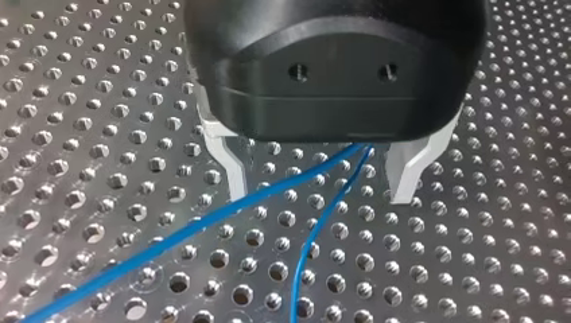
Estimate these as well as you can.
[INFO] sensor-to-surface at column 395, row 39 distance: 71 mm
[INFO] sensor-to-surface at column 548, row 92 distance: 318 mm
[INFO] sensor-to-surface at column 282, row 244 distance: 203 mm
[INFO] sensor-to-surface at column 92, row 190 distance: 195 mm
[INFO] sensor-to-surface at column 523, row 206 distance: 249 mm
[INFO] sensor-to-surface at column 45, row 74 distance: 226 mm
